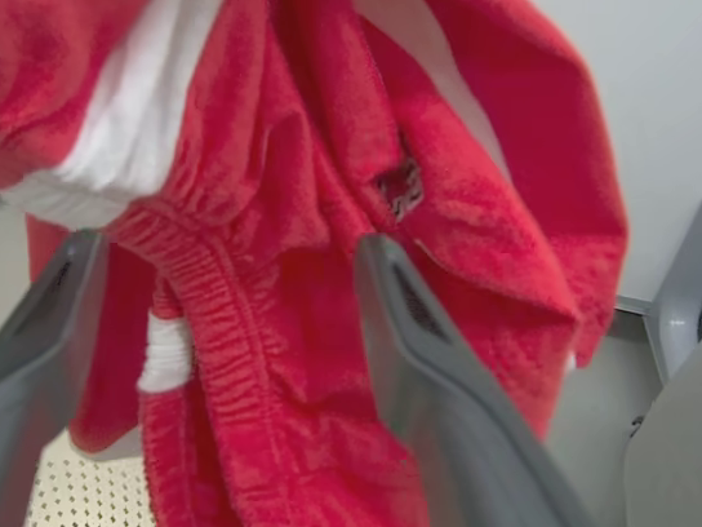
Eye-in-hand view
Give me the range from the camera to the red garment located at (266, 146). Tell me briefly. It's 4 in away.
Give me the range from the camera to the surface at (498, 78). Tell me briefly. It's 5 in away.
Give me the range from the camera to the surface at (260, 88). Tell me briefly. It's 4 in away.
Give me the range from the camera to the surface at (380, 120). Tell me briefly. It's 5 in away.
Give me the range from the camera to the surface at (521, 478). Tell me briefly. It's 3 in away.
